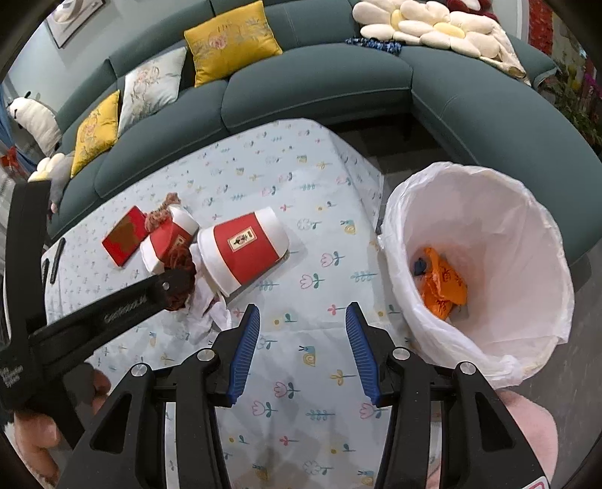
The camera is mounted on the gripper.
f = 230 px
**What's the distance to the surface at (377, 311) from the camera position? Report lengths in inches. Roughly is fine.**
8 inches

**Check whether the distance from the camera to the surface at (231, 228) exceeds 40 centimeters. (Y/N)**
N

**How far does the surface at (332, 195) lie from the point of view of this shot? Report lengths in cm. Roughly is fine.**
27 centimeters

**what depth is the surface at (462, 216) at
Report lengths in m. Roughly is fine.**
0.28 meters

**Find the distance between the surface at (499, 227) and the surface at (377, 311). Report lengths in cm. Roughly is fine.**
25 centimeters

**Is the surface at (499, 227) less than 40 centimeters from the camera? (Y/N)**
Y

